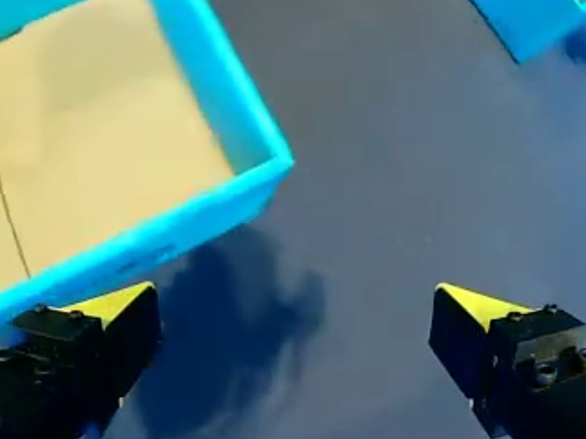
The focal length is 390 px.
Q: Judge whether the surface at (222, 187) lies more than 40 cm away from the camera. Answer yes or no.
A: no
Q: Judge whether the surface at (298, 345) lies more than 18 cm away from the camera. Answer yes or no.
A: yes
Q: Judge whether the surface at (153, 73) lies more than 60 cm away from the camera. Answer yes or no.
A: no
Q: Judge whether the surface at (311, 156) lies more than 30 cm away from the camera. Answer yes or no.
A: yes
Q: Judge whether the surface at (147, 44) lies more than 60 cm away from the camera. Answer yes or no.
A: no
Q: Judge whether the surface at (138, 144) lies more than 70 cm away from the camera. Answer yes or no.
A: no
